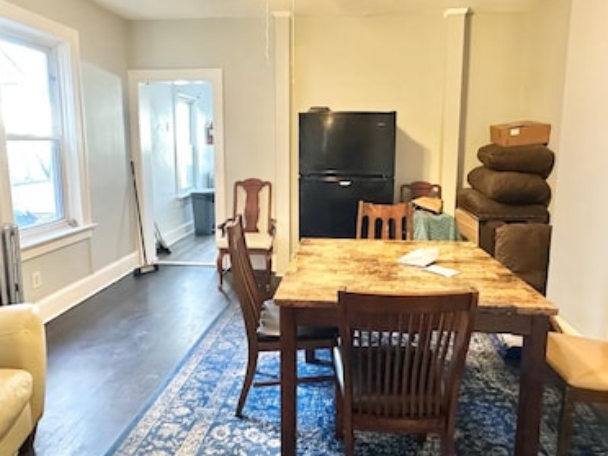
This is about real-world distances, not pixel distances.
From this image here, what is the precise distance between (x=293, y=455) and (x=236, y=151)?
334 cm

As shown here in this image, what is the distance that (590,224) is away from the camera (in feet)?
8.62

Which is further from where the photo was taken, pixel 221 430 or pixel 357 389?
pixel 221 430

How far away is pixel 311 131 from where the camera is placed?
13.2ft

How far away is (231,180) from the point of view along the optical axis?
4.69 meters

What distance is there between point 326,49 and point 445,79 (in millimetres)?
1195

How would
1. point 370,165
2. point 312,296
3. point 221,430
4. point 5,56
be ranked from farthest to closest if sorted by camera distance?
1. point 370,165
2. point 5,56
3. point 221,430
4. point 312,296

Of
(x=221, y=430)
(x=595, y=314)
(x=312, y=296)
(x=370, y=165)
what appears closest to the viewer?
(x=312, y=296)

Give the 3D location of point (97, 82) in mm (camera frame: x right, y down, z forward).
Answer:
(-1857, -1319, 3977)

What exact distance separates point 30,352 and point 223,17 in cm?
356

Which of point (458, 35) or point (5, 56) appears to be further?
point (458, 35)

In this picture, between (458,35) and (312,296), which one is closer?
(312,296)

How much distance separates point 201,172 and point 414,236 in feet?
15.3

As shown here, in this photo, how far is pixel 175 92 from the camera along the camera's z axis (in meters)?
6.23

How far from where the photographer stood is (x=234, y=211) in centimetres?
471

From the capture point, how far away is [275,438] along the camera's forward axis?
2.11m

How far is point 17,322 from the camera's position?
6.24ft

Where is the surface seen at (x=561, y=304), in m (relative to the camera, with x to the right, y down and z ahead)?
(1.75, 0.51, 3.04)

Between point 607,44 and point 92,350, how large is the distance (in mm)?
3604

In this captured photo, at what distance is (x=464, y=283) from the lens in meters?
1.90

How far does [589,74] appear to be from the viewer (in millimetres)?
2618

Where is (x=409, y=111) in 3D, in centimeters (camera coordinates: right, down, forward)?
(105, -116, 436)

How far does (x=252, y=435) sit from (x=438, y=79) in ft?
11.7
